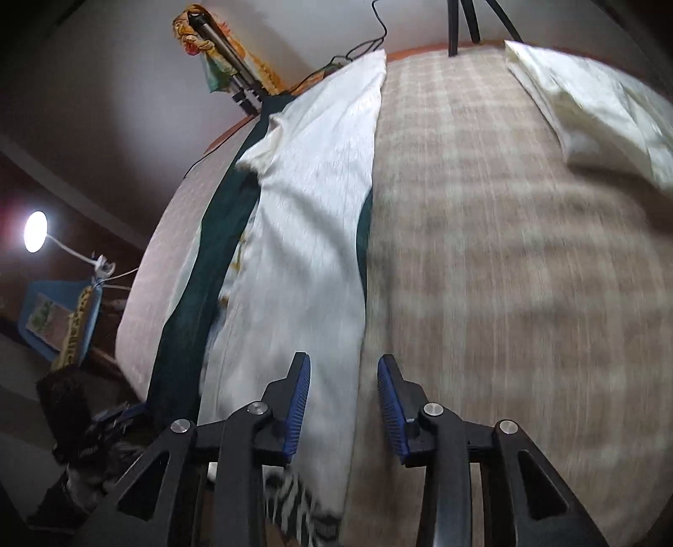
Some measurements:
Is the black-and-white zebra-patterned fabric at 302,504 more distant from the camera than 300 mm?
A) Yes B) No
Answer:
B) No
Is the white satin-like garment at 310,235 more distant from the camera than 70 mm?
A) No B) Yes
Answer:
B) Yes
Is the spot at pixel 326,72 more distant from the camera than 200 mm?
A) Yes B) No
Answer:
A) Yes
